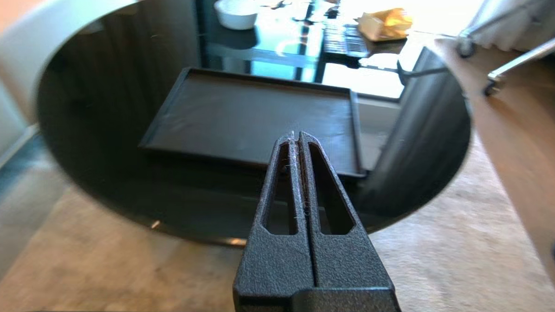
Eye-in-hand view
* **the spot at pixel (x=145, y=9) camera range (inches):** 35
* **the spot at pixel (x=540, y=16) range from camera (inches):** 73
* **the spot at pixel (x=273, y=37) camera distance (inches):** 32
